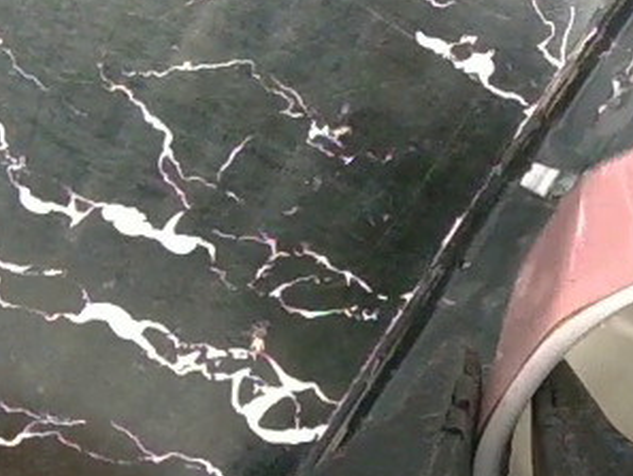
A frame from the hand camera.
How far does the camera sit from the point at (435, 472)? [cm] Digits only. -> 8.9
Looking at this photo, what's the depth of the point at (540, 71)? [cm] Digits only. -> 28.5
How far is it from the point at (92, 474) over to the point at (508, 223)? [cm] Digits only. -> 16.4
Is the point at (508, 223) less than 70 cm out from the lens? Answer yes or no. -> yes
